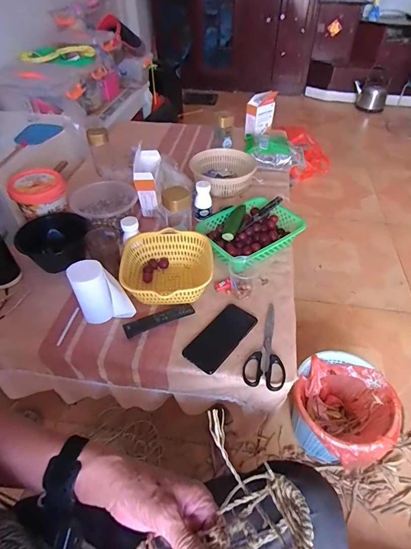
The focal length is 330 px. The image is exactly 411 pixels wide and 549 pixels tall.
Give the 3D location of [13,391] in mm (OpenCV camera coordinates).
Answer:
(-431, 264, 743)

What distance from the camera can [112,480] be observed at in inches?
13.90

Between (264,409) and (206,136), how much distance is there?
113.4 centimetres

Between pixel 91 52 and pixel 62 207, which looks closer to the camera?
pixel 62 207

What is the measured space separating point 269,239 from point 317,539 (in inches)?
23.33

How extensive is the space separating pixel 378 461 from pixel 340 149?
193.1 cm

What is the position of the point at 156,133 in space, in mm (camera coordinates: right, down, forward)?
(-203, -586, 1372)

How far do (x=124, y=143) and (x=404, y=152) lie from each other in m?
1.828

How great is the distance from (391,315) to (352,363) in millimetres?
469

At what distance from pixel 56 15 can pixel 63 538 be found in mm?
2048

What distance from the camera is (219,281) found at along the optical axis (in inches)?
30.05

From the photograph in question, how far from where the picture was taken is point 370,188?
5.977 feet

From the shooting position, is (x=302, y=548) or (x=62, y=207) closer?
(x=302, y=548)

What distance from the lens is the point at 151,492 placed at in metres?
0.341

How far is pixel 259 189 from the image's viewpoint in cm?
106.5

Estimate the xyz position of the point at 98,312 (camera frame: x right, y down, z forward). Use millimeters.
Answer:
(-211, 76, 651)

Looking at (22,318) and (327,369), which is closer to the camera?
(22,318)

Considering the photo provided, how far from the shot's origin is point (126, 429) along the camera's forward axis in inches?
36.25

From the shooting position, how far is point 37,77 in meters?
1.308

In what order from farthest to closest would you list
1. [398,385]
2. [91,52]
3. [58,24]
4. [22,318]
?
[58,24] > [91,52] > [398,385] > [22,318]

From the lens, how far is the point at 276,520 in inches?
12.37

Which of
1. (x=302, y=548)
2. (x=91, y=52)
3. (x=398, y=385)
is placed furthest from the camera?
(x=91, y=52)

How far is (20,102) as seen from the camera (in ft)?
4.266
